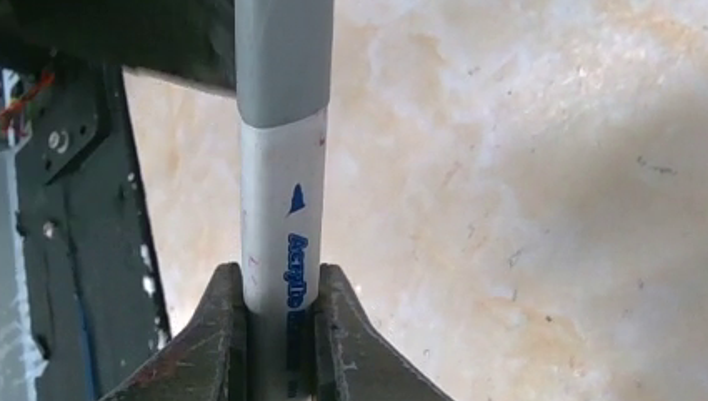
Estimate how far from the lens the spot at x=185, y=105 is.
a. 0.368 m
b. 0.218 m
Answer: a
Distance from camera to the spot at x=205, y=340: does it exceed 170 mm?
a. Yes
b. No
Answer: b
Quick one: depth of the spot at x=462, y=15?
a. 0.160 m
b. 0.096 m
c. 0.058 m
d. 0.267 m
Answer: d
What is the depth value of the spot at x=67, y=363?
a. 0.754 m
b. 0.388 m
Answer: b
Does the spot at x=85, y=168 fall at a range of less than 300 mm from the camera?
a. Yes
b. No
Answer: b
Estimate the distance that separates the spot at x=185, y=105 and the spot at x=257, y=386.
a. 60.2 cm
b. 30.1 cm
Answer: b
